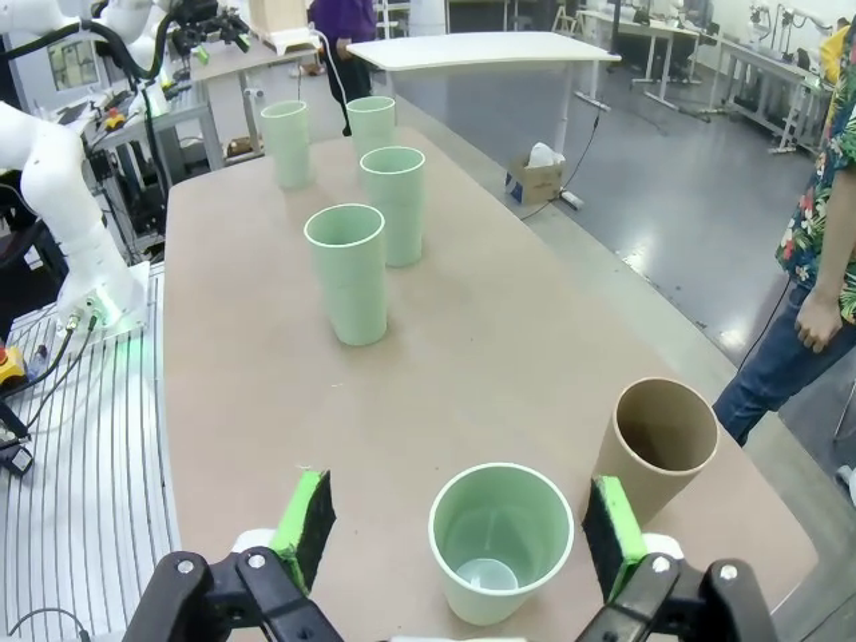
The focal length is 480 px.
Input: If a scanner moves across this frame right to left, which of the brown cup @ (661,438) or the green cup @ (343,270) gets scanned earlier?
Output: the brown cup
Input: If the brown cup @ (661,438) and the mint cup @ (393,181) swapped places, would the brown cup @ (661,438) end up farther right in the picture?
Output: no
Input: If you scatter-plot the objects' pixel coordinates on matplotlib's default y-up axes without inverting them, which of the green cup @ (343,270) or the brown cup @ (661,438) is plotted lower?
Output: the green cup
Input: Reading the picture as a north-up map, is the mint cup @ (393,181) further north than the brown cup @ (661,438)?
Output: yes
